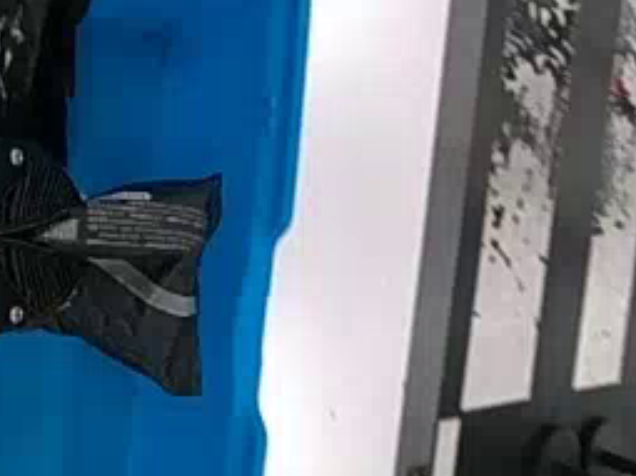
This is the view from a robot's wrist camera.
Question: depth of the spot at (x=325, y=8)
Answer: 0.33 metres

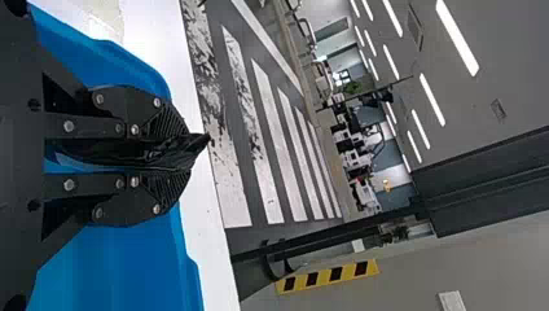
Question: depth of the spot at (x=303, y=70)
Answer: 7.29 metres

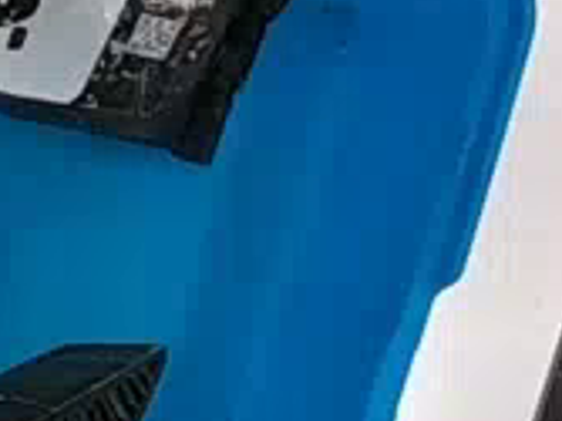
Question: depth of the spot at (x=55, y=190)
Answer: 0.27 metres

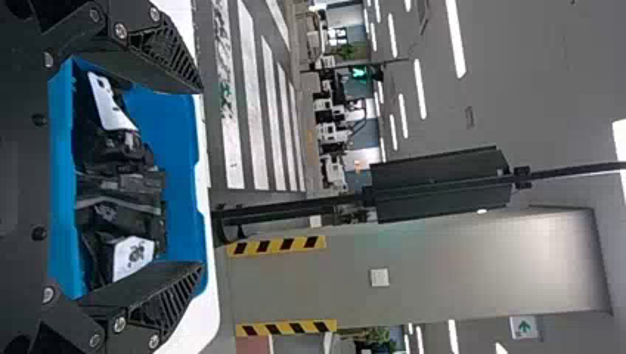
Question: depth of the spot at (x=344, y=130)
Answer: 7.89 metres

